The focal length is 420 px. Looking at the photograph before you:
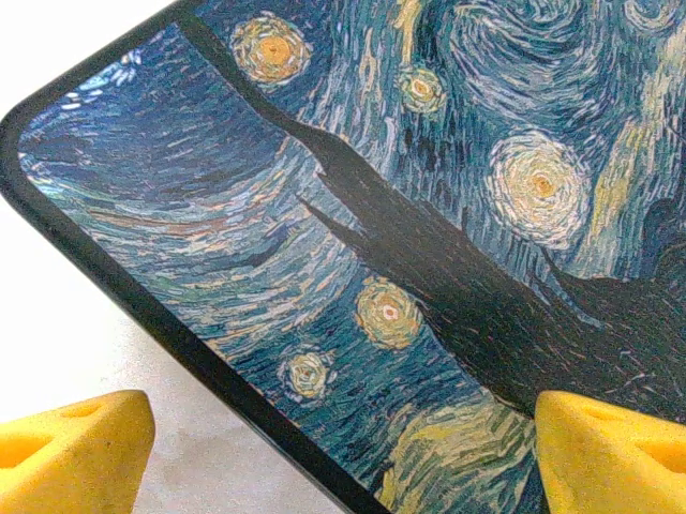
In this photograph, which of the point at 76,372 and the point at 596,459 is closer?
the point at 596,459

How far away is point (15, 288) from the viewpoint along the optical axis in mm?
143

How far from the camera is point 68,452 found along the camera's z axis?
68 mm

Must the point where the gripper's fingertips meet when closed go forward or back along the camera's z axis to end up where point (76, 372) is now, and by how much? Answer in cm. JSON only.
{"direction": "forward", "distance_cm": 5.0}

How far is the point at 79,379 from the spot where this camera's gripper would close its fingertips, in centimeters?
10.2

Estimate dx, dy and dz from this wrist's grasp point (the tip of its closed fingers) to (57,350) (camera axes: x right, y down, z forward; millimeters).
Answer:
(-97, -3, 50)

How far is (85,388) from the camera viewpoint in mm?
144

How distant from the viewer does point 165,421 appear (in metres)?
0.148

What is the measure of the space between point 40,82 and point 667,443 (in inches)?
8.42

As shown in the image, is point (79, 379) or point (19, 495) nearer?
point (19, 495)

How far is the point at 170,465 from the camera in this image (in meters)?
0.146

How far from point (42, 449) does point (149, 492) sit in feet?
0.299

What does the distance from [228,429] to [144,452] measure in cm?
6.6

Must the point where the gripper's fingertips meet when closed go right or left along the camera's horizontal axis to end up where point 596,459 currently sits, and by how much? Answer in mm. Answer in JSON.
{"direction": "right", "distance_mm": 44}

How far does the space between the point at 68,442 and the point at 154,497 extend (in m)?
0.092

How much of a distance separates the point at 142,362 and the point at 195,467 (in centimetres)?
4.2

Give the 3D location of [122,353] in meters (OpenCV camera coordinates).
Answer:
(-0.076, 0.033, 0.149)

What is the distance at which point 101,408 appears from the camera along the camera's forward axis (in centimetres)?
8.1

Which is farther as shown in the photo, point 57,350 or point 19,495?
point 57,350

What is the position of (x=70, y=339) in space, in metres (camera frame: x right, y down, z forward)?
(-0.092, 0.028, 0.145)

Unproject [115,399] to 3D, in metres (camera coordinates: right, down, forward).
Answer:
(-0.045, 0.028, 0.085)

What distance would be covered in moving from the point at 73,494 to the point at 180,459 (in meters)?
0.085

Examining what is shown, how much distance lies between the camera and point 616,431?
0.238ft

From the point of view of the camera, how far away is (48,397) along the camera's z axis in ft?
0.459

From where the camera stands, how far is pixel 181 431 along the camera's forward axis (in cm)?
14.9
